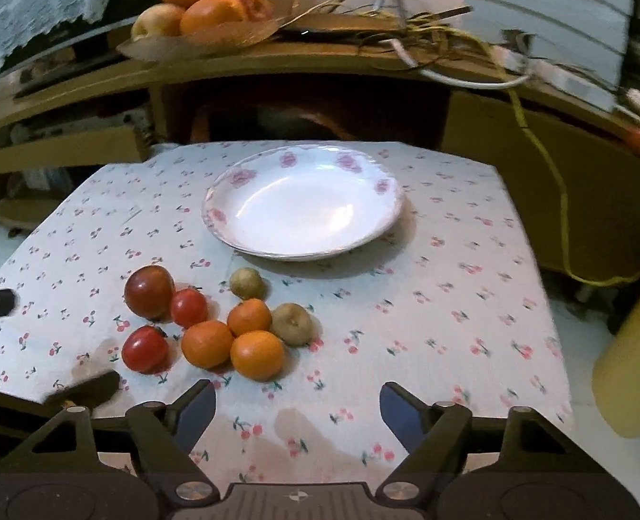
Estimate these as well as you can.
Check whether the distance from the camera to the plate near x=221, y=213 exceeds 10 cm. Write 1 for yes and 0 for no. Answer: 1
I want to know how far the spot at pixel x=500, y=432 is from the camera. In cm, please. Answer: 7.3 cm
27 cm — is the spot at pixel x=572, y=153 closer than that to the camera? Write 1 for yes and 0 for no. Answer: 0
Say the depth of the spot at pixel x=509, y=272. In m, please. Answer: 0.285 m
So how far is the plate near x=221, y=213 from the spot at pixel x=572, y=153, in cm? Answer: 45.1 cm
